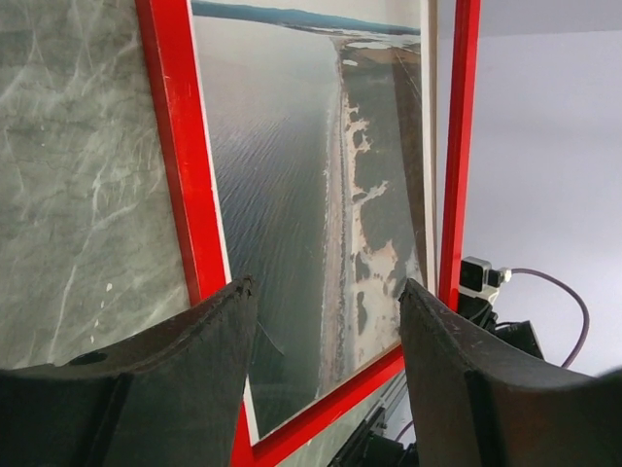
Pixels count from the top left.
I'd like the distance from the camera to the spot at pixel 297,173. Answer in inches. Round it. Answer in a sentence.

The depth of the spot at pixel 297,173 is 14 inches.

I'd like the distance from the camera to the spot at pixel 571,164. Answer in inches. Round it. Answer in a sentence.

The depth of the spot at pixel 571,164 is 30 inches.

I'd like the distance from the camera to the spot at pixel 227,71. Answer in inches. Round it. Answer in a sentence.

The depth of the spot at pixel 227,71 is 11 inches.

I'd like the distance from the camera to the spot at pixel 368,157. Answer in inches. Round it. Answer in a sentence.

The depth of the spot at pixel 368,157 is 16 inches.

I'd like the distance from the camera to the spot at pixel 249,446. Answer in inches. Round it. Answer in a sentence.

The depth of the spot at pixel 249,446 is 14 inches.

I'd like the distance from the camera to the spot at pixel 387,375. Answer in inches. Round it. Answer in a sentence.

The depth of the spot at pixel 387,375 is 18 inches.

